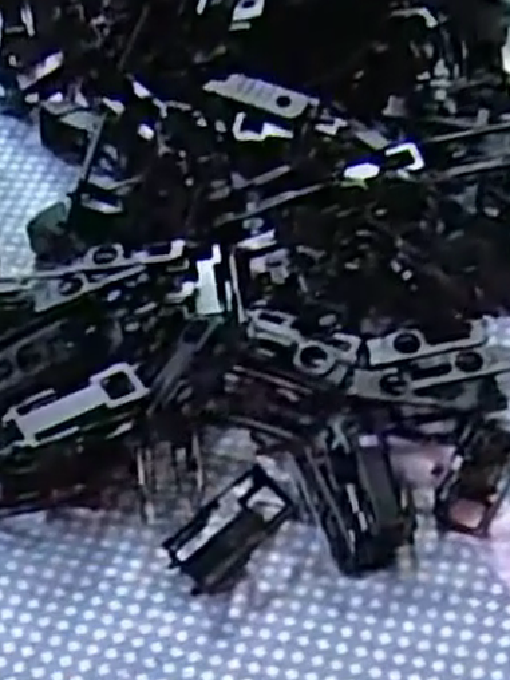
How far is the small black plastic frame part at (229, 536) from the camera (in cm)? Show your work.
Edges: (185, 575), (281, 486)
Actual span ≈ 3.8 cm
Span in the image = √((281 − 185)² + (575 − 486)²) = 131 px
Focal length ≈ 1020 px
Depth = focal length × actual span ÷ span in the image = 1020 × 3.8 ÷ 131 = 29.6 cm
